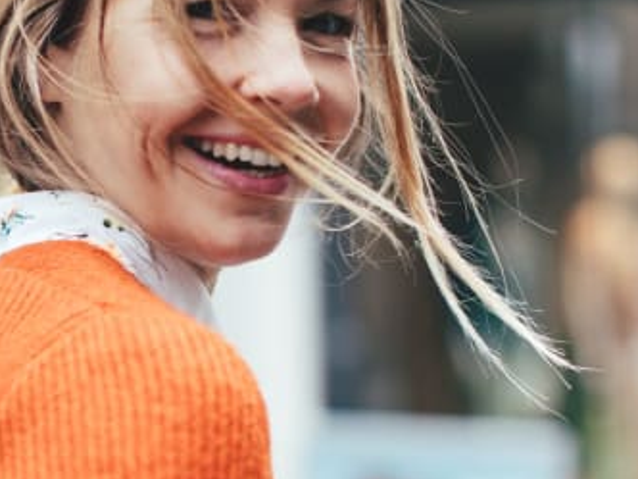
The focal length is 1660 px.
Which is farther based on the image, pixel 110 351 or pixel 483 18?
pixel 483 18

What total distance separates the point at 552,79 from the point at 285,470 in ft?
11.3

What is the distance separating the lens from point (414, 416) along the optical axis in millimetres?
7975

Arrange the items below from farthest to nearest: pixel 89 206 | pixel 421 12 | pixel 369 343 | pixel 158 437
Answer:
pixel 369 343 > pixel 421 12 > pixel 89 206 > pixel 158 437

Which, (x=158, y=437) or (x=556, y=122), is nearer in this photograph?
(x=158, y=437)

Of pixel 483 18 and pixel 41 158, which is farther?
pixel 483 18

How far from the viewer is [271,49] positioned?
114 cm

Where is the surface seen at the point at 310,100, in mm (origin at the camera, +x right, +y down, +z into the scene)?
(-7, -96, 1159)

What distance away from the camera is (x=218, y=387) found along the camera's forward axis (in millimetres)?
920

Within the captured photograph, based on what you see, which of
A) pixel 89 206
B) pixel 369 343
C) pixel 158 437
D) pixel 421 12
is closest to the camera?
pixel 158 437

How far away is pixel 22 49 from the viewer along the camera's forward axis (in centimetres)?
119

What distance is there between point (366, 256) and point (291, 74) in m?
0.32

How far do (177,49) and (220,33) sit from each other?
39mm

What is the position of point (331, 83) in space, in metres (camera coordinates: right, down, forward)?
(0.01, -0.11, 1.21)

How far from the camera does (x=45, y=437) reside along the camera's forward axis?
910mm

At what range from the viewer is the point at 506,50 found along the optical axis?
848 centimetres

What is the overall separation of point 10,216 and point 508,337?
6466 millimetres

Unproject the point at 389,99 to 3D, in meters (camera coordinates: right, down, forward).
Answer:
(0.05, -0.10, 1.24)

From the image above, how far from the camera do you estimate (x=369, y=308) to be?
764 centimetres

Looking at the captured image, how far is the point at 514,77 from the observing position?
27.9ft

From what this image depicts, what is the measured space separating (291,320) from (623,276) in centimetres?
305

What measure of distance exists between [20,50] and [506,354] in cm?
671

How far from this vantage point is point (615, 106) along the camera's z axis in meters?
8.71
